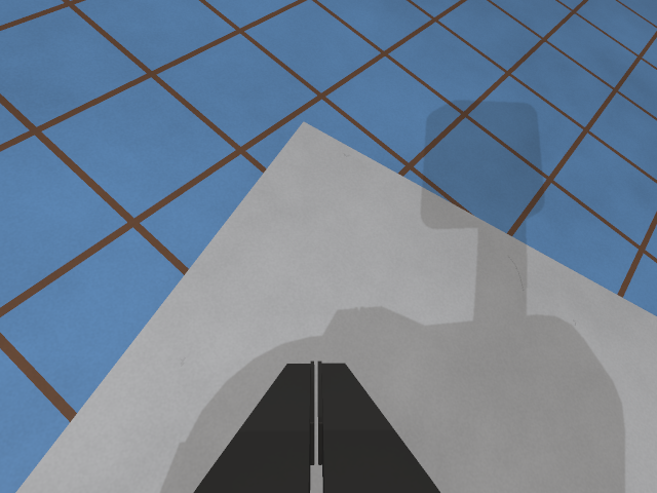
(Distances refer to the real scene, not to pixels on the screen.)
Between the spot at (294, 17) and the spot at (34, 257), the distance is 14 cm.
Between the spot at (163, 206) and the spot at (222, 195), the distance is 2 cm.
Between the spot at (227, 135) and the spot at (485, 188), the distance is 10 cm.
From the viewpoint of this photo, the spot at (222, 195) is 15 cm away.
The range from the camera to the spot at (473, 158) is 19 cm.
For the spot at (34, 257) versus the spot at (227, 135), the deeper object is the spot at (227, 135).
In this image, the depth of the spot at (163, 206) is roughly 14 cm.
